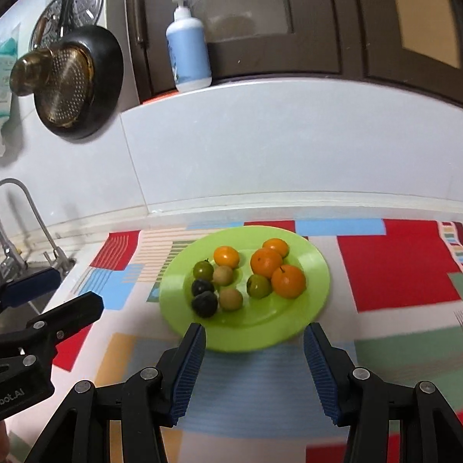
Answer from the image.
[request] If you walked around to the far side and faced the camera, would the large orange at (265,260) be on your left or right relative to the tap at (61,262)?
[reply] left
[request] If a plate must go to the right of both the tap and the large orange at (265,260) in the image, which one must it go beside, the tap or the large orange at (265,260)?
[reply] the large orange
